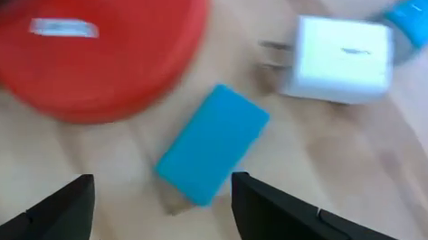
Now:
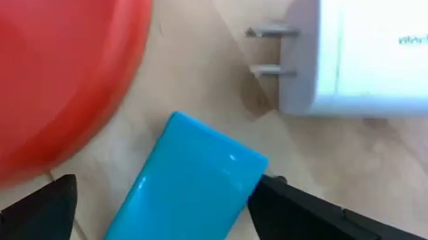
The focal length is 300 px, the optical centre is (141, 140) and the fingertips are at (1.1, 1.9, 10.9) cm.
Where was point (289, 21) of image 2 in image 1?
[284, 40]
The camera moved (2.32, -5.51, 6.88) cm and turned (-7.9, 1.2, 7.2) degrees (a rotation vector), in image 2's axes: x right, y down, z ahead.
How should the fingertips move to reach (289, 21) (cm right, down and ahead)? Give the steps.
Match in image 1: (284, 40)
Lens distortion: small
With the camera's turn undone = (284, 40) rotated by (7.9, -1.2, -7.2) degrees = (268, -25)
Parallax in y = -25 - 21 = -46 px
Pixels from centre = -25 - 140 = -165 px
Depth = (focal length * move down - pixels from centre * move ahead) / parallax = (300 * (-5.51) - (-165) * 6.88) / (-46) = (-1653 - (-1135.2)) / (-46) = -517.8 / (-46) = 11.3 cm
Right of the camera = (x - centre x) * depth / focal length = (289 - 141) * 11.3 / 300 = 5.6 cm
Down from the camera = (y - centre y) * depth / focal length = (21 - 140) * 11.3 / 300 = -4.5 cm
From the fingertips = (right, down, depth) - fingertips = (5.6, -4.5, 11.3) - (1.1, 1.9, 10.9) = (4.5, -6.4, 0.4) cm
Between the fingers? no
